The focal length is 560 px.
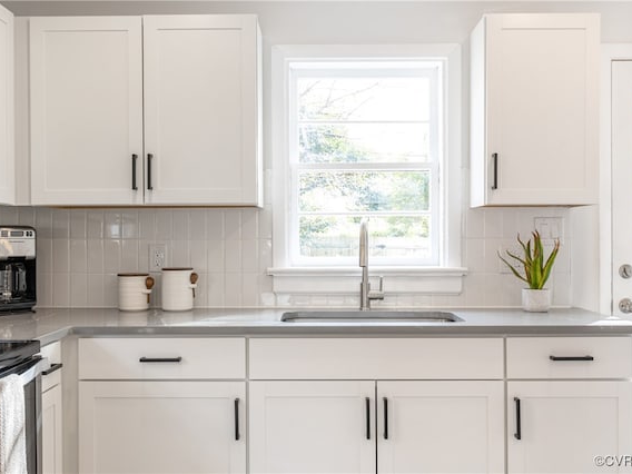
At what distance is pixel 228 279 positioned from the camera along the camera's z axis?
8.86 ft

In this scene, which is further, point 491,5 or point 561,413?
point 491,5

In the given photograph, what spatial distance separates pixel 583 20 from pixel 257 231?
1.70 meters

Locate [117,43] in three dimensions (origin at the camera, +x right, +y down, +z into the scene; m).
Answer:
(-0.84, -0.82, 2.36)

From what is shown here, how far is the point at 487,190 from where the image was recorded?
7.89 feet

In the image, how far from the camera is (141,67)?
2.36 meters

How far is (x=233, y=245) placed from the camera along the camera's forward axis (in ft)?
8.87

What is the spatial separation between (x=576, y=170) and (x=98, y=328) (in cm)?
204

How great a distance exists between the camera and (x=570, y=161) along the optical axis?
2390mm

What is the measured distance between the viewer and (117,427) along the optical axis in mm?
2107

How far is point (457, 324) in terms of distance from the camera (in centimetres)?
212

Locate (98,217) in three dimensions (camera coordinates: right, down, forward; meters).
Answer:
(-1.05, -0.09, 2.70)

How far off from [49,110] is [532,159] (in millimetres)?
2056

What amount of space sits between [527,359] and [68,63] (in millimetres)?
2211

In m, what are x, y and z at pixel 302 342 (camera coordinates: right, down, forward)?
(-0.05, 0.40, 2.11)

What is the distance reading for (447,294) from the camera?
2690mm

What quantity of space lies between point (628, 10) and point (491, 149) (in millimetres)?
1061

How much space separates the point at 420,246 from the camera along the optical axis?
2.81 meters

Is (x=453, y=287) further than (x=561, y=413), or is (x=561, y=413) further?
(x=453, y=287)

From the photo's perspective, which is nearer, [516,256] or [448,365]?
[448,365]

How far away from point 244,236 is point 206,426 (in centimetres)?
94
